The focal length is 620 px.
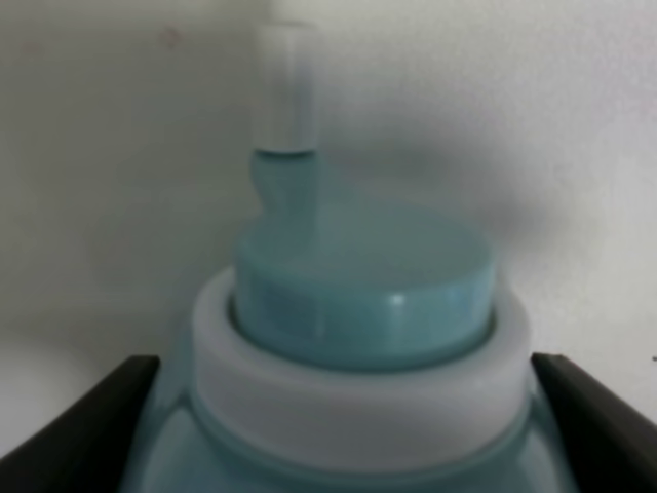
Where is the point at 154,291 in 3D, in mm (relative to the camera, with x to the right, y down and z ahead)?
(-35, 8, 127)

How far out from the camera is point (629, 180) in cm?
11.9

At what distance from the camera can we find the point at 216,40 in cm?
11.0

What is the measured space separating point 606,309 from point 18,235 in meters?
0.119

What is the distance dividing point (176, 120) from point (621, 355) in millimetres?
103

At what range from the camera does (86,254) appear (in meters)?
0.124

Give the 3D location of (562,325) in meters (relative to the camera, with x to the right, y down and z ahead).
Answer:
(0.049, 0.015, 0.130)

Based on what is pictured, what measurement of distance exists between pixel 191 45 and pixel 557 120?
68mm

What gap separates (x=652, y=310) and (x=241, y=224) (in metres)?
0.086

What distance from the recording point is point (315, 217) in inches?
4.89

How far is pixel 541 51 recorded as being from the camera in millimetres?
110

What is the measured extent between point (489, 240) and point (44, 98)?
0.088 metres

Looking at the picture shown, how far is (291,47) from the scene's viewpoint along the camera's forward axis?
11.1cm

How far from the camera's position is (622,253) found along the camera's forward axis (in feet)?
0.407

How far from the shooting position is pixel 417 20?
0.356 ft

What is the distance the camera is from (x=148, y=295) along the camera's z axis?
128mm

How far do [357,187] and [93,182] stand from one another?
0.051 m

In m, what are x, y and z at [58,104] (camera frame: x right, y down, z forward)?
(-0.049, -0.027, 0.114)
